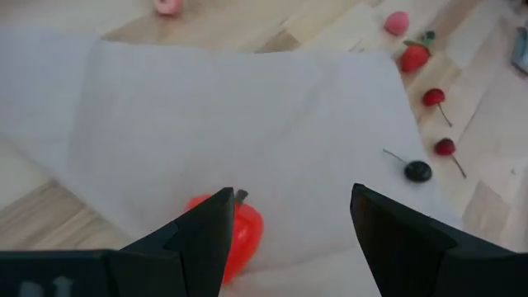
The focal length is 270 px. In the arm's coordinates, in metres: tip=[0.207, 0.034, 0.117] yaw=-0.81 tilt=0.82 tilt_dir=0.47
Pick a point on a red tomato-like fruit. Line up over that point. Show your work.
Red tomato-like fruit: at (248, 228)
Going straight down, the gripper lands at: (245, 228)
Offset right in the picture ≈ 0.002 m
Offset up in the picture ≈ 0.001 m
Picture right, in the arm's axes = (cos(yaw), sin(yaw)) = (cos(-0.81), sin(-0.81)) = (0.689, -0.724)
Picture up, in the arm's axes = (-sin(yaw), cos(yaw)) = (0.724, 0.689)
Move = offset right × picture right + offset up × picture up = 0.002 × (0.689, -0.724) + 0.001 × (0.724, 0.689) = (0.002, -0.001) m
Goal = tip + move = (0.207, 0.034) + (0.002, -0.001) = (0.209, 0.033) m
Distance to move = √(0.002² + (-0.001)²) = 0.002 m
Lined up before moving (within 0.02 m)? 0.002 < 0.02, so yes
